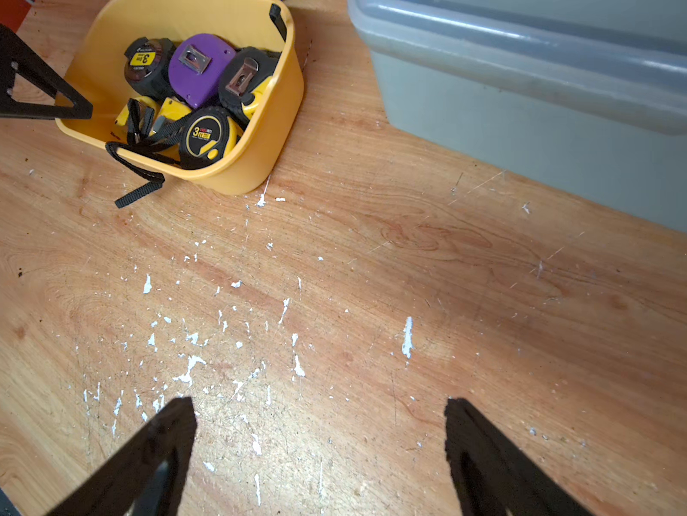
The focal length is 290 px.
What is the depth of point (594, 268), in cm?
19.7
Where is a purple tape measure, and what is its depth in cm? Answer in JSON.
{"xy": [202, 56], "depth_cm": 30.7}
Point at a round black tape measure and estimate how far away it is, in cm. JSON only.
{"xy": [148, 54], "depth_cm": 32.7}
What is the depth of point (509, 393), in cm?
19.4
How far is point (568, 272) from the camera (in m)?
0.201
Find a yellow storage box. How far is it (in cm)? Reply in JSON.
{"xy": [236, 20], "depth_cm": 29.1}
